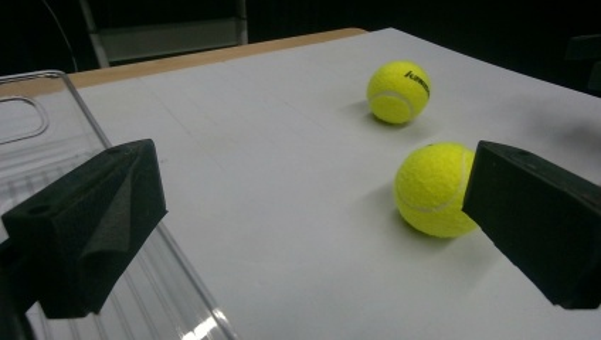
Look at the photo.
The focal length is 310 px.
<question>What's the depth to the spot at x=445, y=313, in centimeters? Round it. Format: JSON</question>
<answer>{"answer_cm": 18}</answer>
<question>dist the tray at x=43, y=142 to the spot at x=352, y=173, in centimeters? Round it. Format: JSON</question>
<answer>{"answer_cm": 28}</answer>
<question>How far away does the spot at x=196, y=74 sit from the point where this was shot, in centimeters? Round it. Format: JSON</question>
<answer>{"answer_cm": 41}</answer>
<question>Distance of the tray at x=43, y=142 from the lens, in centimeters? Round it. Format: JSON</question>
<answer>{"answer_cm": 28}</answer>
